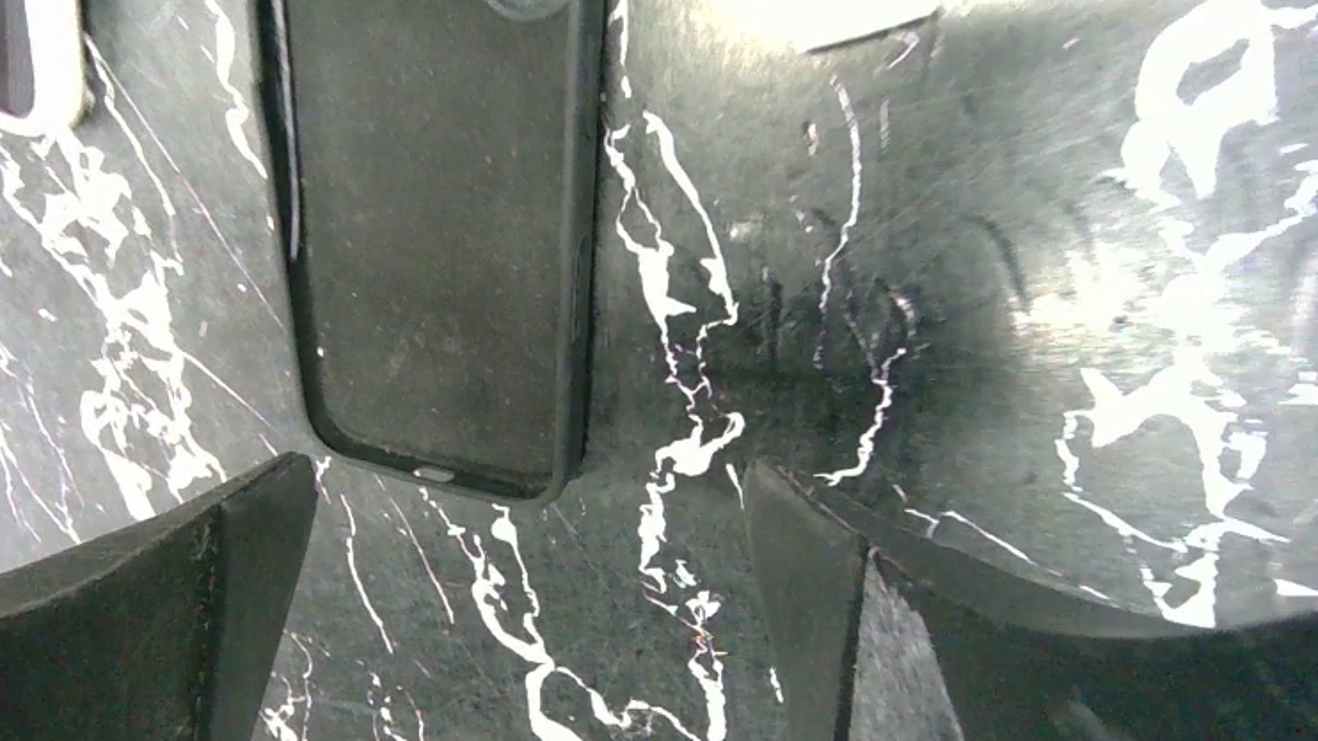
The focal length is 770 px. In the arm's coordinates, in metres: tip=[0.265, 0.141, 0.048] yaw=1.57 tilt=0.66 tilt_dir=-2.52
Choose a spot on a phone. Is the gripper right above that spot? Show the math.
Phone: pixel (441, 45)
Where the gripper would land: (582, 419)
Gap right in the picture ≈ -0.031 m
Gap up in the picture ≈ 0.078 m
Picture right, in the arm's axes = (cos(yaw), sin(yaw)) = (cos(1.57), sin(1.57)) = (0.001, 1.000)
Picture up, in the arm's axes = (-sin(yaw), cos(yaw)) = (-1.000, 0.001)
Move = gap right × picture right + gap up × picture up = -0.031 × (0.001, 1.000) + 0.078 × (-1.000, 0.001) = (-0.078, -0.031) m
New position = tip + move = (0.265, 0.141) + (-0.078, -0.031) = (0.187, 0.110) m
Length of the move = √((-0.078)² + (-0.031)²) = 0.084 m
Lined up (within 0.02 m)? 0.084 ≥ 0.02, so no
